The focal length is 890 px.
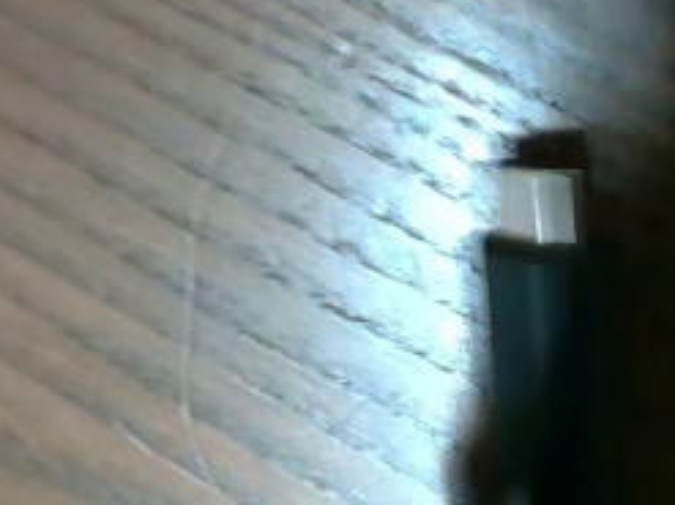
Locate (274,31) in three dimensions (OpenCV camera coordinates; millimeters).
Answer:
(-5, -20, 81)

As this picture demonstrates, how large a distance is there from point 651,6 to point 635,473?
0.05 metres

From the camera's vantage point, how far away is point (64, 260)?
106mm

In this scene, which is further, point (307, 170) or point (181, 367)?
point (181, 367)

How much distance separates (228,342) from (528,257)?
0.04 meters

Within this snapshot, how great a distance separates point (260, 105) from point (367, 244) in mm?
16

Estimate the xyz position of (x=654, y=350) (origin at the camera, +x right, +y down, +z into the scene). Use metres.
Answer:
(0.029, 0.009, 0.079)

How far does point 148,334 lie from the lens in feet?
0.35

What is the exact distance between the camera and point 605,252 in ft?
0.25

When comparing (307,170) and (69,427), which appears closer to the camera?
(307,170)

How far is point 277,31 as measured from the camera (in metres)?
0.08

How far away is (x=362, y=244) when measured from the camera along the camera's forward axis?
0.287 ft

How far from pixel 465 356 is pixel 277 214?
0.02 m

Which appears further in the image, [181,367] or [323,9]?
[181,367]

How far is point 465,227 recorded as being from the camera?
0.08 m

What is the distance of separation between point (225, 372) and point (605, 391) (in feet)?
0.14

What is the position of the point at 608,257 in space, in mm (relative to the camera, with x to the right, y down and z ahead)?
(24, 0, 76)

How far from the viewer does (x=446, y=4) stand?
0.07m

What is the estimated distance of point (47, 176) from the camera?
101mm

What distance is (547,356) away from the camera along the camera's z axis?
82 mm
